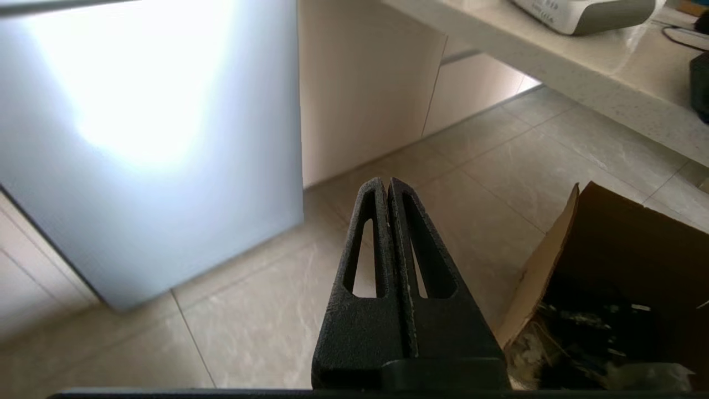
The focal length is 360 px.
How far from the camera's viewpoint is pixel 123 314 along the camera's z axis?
1.01 metres

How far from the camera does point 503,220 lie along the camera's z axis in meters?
1.40

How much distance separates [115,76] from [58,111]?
110 millimetres

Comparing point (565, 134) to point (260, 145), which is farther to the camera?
point (565, 134)

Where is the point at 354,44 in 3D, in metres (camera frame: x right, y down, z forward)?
(-0.004, -0.441, 1.016)

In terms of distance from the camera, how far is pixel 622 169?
1716 millimetres

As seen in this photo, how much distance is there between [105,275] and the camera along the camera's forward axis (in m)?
0.88

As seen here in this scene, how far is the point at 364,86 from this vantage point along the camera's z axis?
45.19 inches

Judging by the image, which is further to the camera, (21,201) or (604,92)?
(21,201)

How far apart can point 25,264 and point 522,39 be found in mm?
1110

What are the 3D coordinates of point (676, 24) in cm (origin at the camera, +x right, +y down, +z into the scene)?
(51.2, -28.0, 56.9)

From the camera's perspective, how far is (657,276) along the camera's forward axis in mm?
1006

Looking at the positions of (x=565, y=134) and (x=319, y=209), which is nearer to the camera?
(x=319, y=209)

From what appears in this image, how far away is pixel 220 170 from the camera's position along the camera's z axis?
0.90m

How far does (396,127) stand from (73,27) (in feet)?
3.40

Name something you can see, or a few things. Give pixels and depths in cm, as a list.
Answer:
- floor tiles [487,183]: 154.6 cm
- cardboard box [626,244]: 100.4 cm

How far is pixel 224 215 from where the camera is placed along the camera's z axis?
998 mm

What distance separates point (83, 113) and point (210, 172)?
0.963 feet
